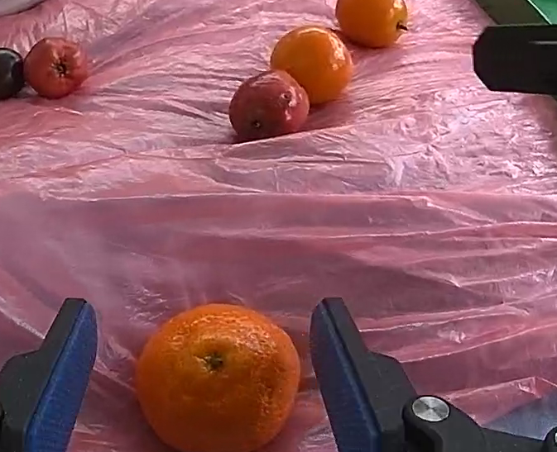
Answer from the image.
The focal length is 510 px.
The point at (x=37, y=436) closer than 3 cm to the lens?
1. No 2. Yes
1
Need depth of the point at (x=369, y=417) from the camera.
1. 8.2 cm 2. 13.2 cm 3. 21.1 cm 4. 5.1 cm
1
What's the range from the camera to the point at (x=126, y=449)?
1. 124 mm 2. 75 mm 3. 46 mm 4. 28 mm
1
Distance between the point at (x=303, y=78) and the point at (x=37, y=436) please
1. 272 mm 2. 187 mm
2
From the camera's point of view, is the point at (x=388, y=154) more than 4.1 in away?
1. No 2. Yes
2
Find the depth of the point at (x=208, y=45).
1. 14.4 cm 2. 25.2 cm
2
